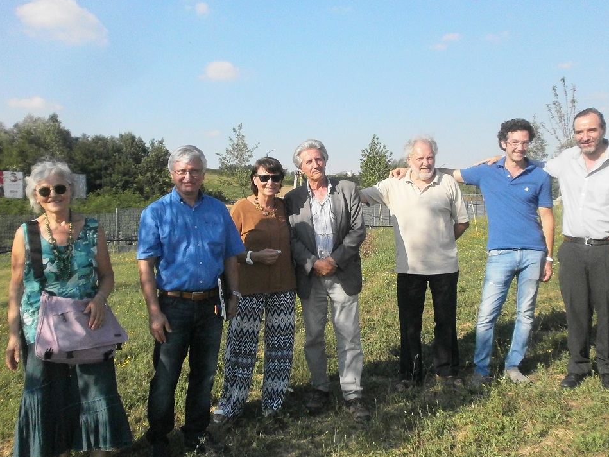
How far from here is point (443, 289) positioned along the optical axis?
4307 mm

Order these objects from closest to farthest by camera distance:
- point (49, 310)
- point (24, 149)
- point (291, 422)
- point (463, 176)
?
point (49, 310) < point (291, 422) < point (463, 176) < point (24, 149)

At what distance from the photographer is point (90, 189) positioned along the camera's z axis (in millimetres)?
54977

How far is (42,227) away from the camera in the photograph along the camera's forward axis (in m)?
3.11

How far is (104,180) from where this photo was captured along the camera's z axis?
54.0 meters

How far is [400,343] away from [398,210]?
175cm

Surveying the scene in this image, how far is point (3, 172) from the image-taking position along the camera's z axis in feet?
156

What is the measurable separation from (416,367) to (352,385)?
709mm

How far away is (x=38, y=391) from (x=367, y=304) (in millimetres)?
4948

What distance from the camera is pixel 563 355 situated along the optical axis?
4777 millimetres

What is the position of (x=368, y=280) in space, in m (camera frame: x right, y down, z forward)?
(1.17, 0.95, 9.65)

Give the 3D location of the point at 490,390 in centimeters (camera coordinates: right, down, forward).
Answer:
(147, 128, 409)

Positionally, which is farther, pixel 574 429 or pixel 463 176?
pixel 463 176

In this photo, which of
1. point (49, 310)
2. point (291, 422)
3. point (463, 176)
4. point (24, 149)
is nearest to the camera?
point (49, 310)

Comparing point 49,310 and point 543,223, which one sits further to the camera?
point 543,223

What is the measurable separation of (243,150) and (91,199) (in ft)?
56.1

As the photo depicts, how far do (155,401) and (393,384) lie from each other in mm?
2029

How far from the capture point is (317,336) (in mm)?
4106

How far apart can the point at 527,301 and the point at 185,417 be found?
2.90m

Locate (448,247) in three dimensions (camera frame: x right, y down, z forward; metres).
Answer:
(1.18, 0.16, 4.27)

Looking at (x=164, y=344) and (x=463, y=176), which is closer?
(x=164, y=344)

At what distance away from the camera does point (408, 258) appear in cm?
429

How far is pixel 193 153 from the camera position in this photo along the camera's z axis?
133 inches
